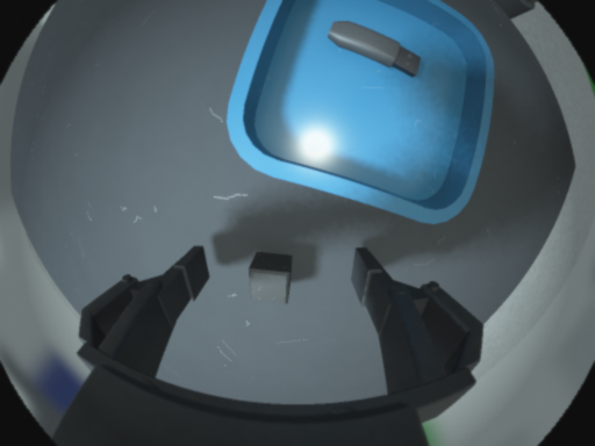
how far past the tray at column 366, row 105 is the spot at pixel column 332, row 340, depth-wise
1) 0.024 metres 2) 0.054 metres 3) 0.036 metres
2)
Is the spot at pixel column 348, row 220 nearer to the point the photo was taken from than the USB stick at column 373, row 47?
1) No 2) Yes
1)
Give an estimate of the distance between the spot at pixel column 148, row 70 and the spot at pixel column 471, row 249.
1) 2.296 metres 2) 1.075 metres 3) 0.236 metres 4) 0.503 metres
3)
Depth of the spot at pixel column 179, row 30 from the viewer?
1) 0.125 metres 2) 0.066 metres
2)
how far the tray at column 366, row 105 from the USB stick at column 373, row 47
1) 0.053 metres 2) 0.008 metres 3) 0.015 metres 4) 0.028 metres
4)
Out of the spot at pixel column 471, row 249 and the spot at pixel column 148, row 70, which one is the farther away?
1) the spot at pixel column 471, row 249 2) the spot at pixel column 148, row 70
1)
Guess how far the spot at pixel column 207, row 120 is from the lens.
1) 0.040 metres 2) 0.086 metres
2)
